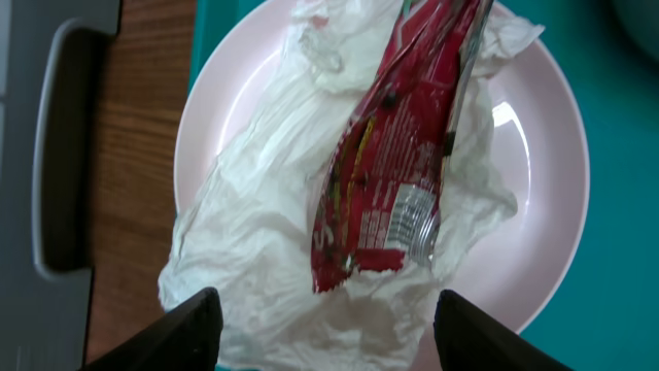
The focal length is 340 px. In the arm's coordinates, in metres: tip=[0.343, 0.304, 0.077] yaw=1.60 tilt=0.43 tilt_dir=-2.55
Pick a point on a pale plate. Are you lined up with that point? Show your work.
Pale plate: pixel (513, 269)
Where the gripper would land: (356, 255)
Offset right in the image ≈ 0.068 m
Offset up in the image ≈ -0.006 m
Image right, in the arm's axes = (cos(yaw), sin(yaw)) = (cos(1.60), sin(1.60)) = (-0.029, 1.000)
Image up, in the arm's axes = (-sin(yaw), cos(yaw)) = (-1.000, -0.029)
Move = offset right × image right + offset up × image up = 0.068 × (-0.029, 1.000) + (-0.006) × (-1.000, -0.029) = (0.004, 0.068) m
New position = tip + move = (0.343, 0.304) + (0.004, 0.068) = (0.347, 0.372) m
Distance to move = √(0.004² + 0.068²) = 0.068 m
Lined up (within 0.02 m)? 0.068 ≥ 0.02, so no
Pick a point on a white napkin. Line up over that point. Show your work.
White napkin: pixel (348, 329)
Where the gripper would land: (356, 255)
Offset right in the image ≈ -0.004 m
Offset up in the image ≈ -0.038 m
Image right, in the arm's axes = (cos(yaw), sin(yaw)) = (cos(1.60), sin(1.60)) = (-0.029, 1.000)
Image up, in the arm's axes = (-sin(yaw), cos(yaw)) = (-1.000, -0.029)
Move = offset right × image right + offset up × image up = -0.004 × (-0.029, 1.000) + (-0.038) × (-1.000, -0.029) = (0.038, -0.003) m
New position = tip + move = (0.343, 0.304) + (0.038, -0.003) = (0.381, 0.301) m
Distance to move = √(0.038² + (-0.003)²) = 0.038 m
Lined up before moving (within 0.02 m)? 0.038 ≥ 0.02, so no
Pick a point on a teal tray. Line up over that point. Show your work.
Teal tray: pixel (593, 329)
Where the gripper would land: (356, 255)
Offset right in the image ≈ 0.104 m
Offset up in the image ≈ -0.033 m
Image right, in the arm's axes = (cos(yaw), sin(yaw)) = (cos(1.60), sin(1.60)) = (-0.029, 1.000)
Image up, in the arm's axes = (-sin(yaw), cos(yaw)) = (-1.000, -0.029)
Move = offset right × image right + offset up × image up = 0.104 × (-0.029, 1.000) + (-0.033) × (-1.000, -0.029) = (0.030, 0.105) m
New position = tip + move = (0.343, 0.304) + (0.030, 0.105) = (0.373, 0.409) m
Distance to move = √(0.030² + 0.105²) = 0.109 m
Lined up before moving (within 0.02 m)? 0.109 ≥ 0.02, so no
